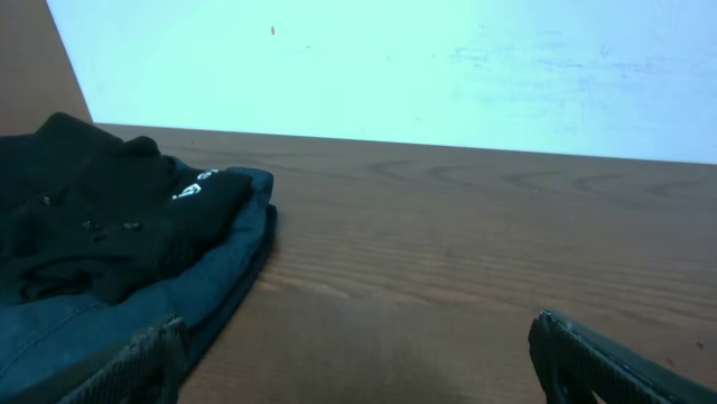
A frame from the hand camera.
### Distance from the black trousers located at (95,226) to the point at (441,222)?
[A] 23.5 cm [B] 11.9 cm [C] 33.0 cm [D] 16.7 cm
[C]

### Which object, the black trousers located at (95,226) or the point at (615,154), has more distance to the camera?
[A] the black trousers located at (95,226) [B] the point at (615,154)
[B]

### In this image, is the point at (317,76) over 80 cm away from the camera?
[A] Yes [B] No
[B]

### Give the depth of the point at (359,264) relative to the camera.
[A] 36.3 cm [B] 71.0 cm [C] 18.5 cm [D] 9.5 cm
[A]

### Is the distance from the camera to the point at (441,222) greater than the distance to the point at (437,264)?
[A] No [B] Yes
[B]

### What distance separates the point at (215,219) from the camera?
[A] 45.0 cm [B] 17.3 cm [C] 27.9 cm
[C]

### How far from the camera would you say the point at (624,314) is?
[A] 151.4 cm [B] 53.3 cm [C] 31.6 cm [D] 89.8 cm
[C]

